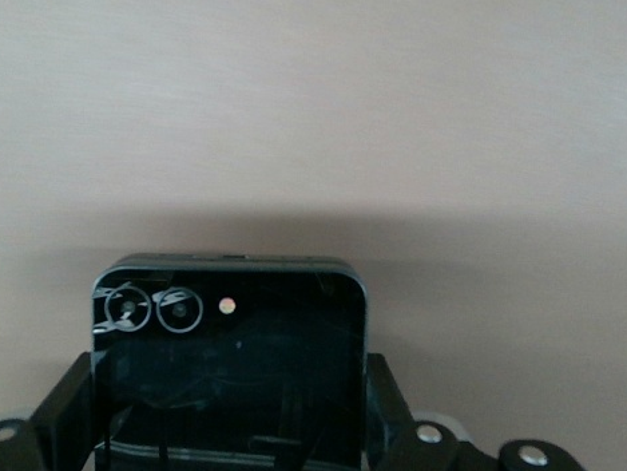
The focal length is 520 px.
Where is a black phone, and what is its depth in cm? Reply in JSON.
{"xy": [229, 359], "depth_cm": 13.0}
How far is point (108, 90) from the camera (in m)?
0.174
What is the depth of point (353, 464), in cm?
13.0
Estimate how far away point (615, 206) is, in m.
0.186
